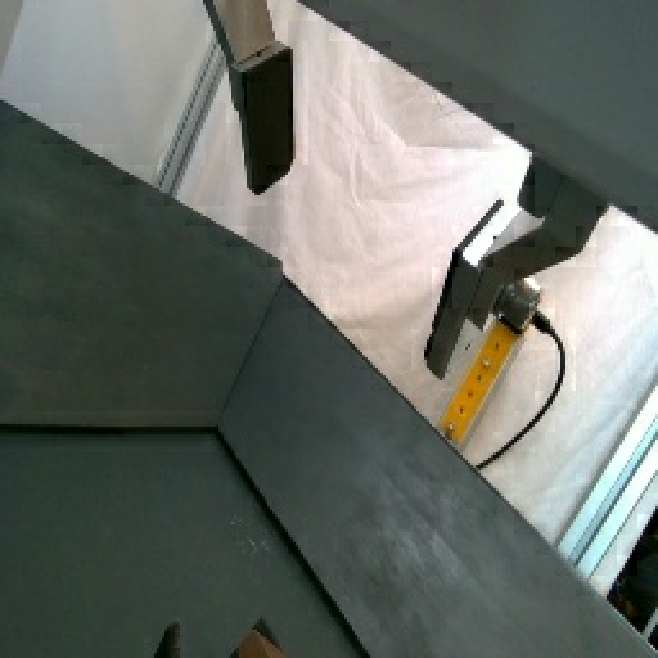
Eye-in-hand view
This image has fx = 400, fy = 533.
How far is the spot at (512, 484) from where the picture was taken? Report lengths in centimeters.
53.4 centimeters
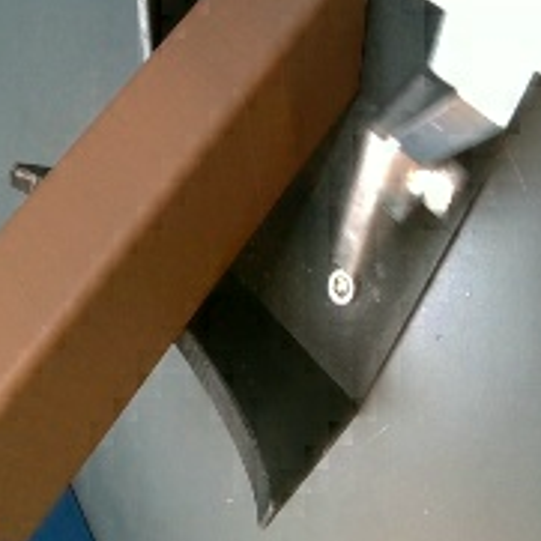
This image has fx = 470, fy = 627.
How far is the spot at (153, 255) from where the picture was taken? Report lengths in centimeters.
11.0 centimeters
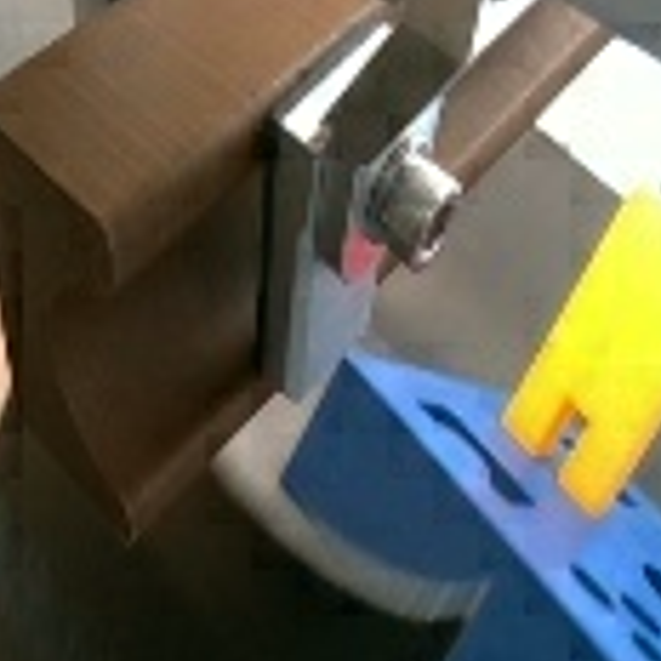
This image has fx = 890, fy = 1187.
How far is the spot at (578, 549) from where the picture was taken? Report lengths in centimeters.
36.0 centimeters
